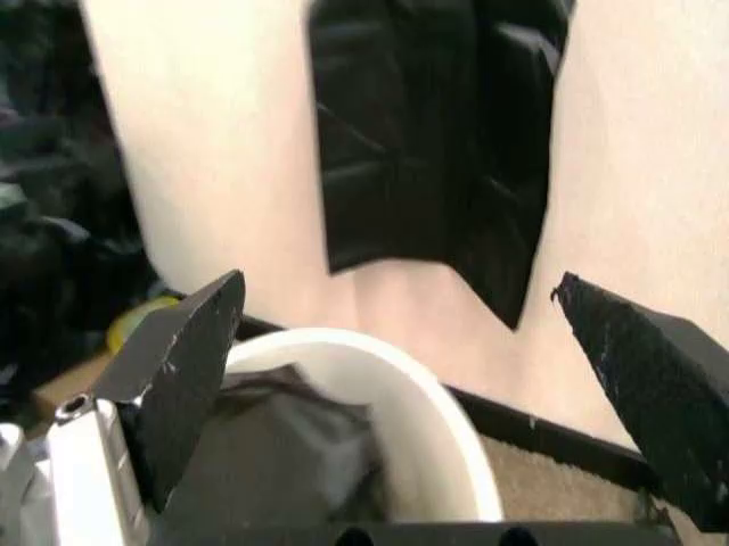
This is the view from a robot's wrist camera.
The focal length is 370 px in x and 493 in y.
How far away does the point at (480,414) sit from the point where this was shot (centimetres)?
58.6
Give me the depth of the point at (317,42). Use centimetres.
38.9
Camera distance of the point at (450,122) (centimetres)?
41.0
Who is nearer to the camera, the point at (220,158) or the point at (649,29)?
point at (649,29)
